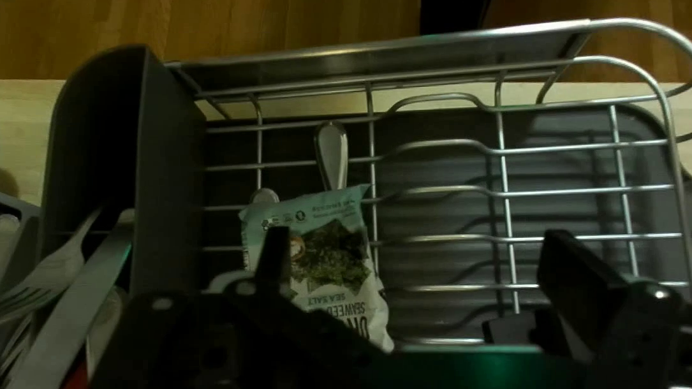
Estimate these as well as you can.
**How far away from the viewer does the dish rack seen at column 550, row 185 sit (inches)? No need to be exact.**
It's 13 in away.

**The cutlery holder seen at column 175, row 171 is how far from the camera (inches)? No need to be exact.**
Its depth is about 11 in.

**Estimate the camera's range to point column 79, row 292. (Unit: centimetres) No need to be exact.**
About 21 cm.

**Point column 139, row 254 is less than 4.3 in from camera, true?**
no

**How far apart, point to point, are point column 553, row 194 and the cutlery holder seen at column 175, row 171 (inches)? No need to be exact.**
Close to 10 in.

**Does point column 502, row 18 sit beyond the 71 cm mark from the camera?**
yes

